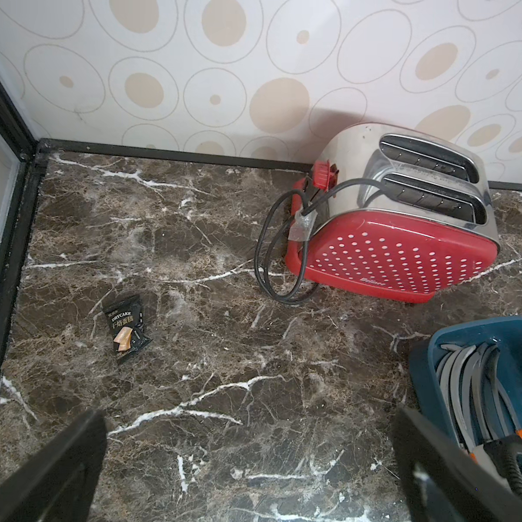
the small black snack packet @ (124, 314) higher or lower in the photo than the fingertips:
Higher.
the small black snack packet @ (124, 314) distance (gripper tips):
14 inches.
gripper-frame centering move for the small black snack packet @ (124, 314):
7 inches to the left, then 6 inches down.
